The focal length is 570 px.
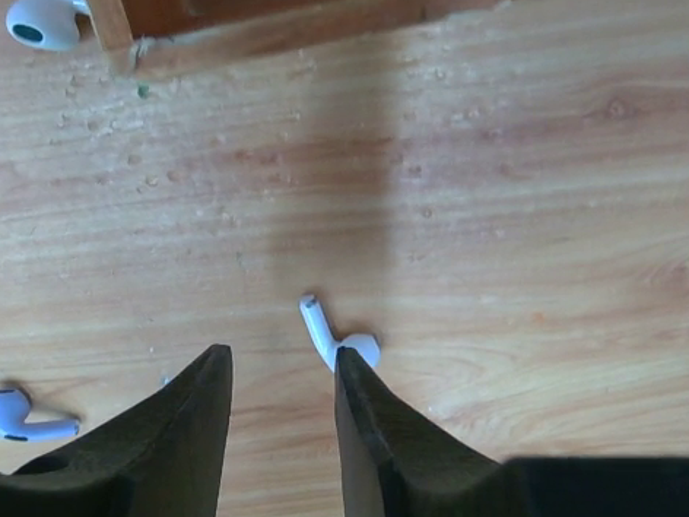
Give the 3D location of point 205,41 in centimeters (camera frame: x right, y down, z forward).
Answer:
(-2.4, -3.7, 9.8)

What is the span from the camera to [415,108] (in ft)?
0.502

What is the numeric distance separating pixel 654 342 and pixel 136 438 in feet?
0.556

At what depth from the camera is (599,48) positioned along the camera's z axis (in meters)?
0.147

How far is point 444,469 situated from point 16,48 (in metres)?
0.145

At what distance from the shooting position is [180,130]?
154 mm

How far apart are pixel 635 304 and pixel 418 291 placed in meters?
0.068

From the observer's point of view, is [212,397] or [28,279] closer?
[212,397]

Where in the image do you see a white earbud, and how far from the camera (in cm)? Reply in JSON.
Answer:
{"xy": [323, 335], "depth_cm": 18.3}

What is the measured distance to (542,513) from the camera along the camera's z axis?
1.27 inches

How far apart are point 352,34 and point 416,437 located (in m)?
0.067

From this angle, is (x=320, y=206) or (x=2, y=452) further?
(x=2, y=452)

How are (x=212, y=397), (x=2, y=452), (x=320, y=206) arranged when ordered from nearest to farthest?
1. (x=212, y=397)
2. (x=320, y=206)
3. (x=2, y=452)

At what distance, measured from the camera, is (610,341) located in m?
0.189

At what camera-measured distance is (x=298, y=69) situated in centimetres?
14.8

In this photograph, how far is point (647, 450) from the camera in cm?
21.2

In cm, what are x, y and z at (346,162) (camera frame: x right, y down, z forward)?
(0.0, -2.6, 16.0)

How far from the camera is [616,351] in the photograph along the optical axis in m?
0.191
